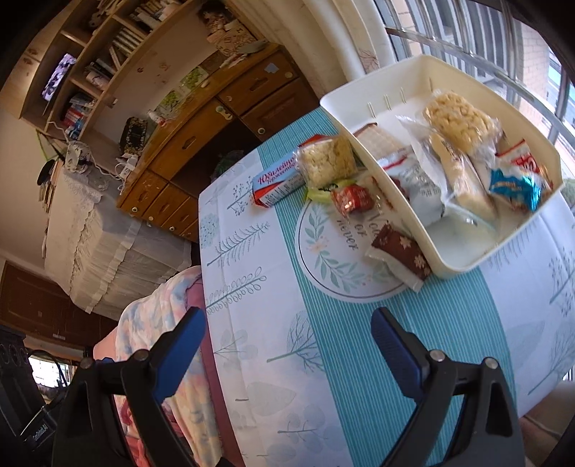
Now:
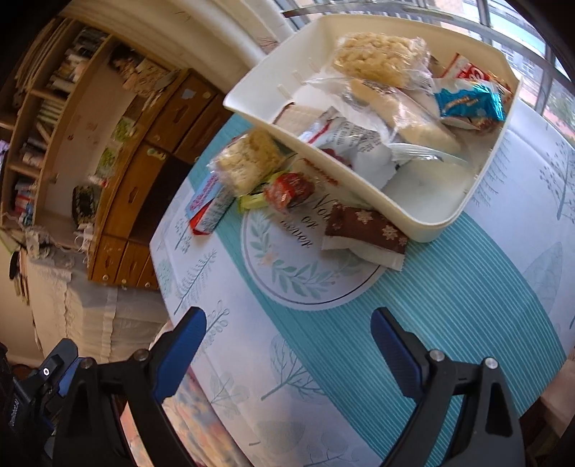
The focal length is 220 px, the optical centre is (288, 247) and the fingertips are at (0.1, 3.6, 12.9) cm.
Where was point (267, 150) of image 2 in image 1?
[345, 158]
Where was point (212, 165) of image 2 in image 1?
[297, 154]
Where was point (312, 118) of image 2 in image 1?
[390, 146]
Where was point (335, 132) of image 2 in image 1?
[407, 170]
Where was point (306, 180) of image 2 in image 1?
[370, 196]
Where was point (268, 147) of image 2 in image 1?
[347, 156]
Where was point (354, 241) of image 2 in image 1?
[391, 258]
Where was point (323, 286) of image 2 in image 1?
[355, 284]
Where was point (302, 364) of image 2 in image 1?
[315, 340]
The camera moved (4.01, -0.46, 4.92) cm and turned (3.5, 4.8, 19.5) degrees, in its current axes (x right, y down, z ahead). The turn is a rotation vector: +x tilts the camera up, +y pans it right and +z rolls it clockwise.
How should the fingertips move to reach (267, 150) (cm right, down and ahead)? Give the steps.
Same point in image 1: (345, 158)
Lens distortion: too large to triangulate
Depth: about 25.9 cm
Right of the camera: about -2.6 cm
Down from the camera: about -12.4 cm
From the fingertips = (right, down, depth) - fingertips = (-2.6, -12.4, 25.9) - (0.1, 3.6, 12.9) = (-2.7, -16.0, 13.0) cm
Is that point where the fingertips would close? no
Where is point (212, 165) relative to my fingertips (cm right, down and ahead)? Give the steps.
Same point in image 1: (297, 154)
Lens distortion: too large to triangulate
Depth: about 24.4 cm
Right of the camera: about -9.2 cm
Down from the camera: about -10.1 cm
From the fingertips = (right, down, depth) - fingertips = (-9.2, -10.1, 24.4) - (0.1, 3.6, 12.9) = (-9.3, -13.7, 11.5) cm
Is that point where the fingertips would close? no
